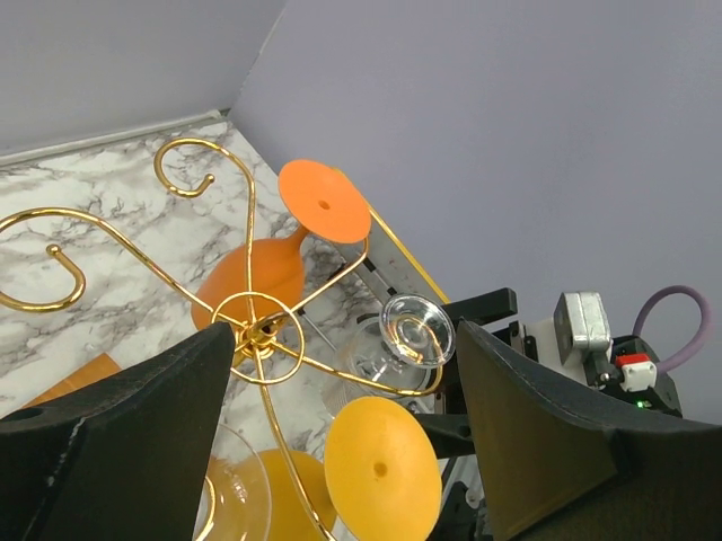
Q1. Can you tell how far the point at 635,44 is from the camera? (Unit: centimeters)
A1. 51.3 cm

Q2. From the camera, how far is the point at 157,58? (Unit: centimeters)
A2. 61.1 cm

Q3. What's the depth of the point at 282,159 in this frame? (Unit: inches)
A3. 33.4 in

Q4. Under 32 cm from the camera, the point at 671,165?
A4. Nope

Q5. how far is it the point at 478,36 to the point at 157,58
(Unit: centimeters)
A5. 44.5 cm

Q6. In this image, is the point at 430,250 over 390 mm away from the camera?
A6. Yep

